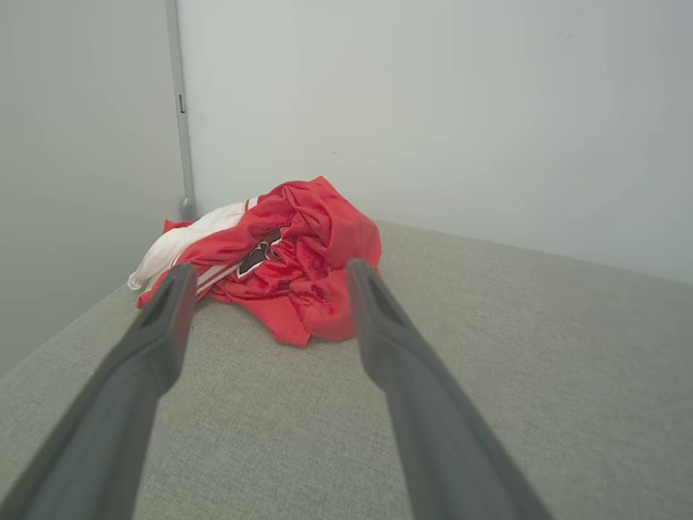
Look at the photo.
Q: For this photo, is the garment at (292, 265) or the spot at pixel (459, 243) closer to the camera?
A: the garment at (292, 265)
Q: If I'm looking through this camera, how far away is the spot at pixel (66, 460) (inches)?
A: roughly 2.0 in
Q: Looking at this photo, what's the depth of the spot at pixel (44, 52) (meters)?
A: roughly 0.465 m
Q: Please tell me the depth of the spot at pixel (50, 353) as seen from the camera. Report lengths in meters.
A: roughly 0.282 m
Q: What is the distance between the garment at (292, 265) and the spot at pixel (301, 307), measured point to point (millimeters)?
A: roughly 41 mm
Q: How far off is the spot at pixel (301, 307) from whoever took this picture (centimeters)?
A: roughly 30.3 cm
